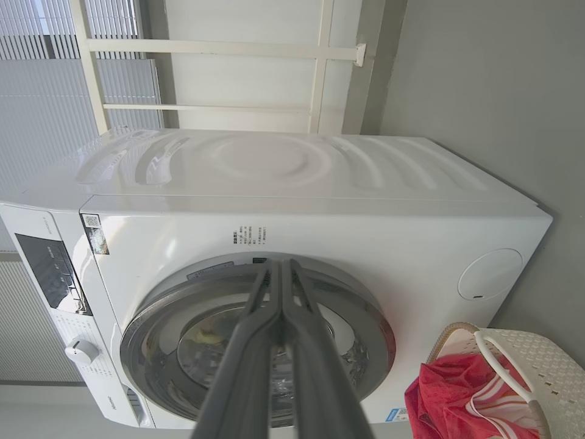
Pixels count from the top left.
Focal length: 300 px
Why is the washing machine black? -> It's actually white.
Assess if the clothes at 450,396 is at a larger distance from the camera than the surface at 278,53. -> No
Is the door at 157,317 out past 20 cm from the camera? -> Yes
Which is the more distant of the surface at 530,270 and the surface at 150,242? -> The surface at 530,270
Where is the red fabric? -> The red fabric is in the white basket next to the washing machine.
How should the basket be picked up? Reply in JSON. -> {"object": "laundry basket", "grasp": "by the handle", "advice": "lift gently and keep it upright so the contents don't fall out"}
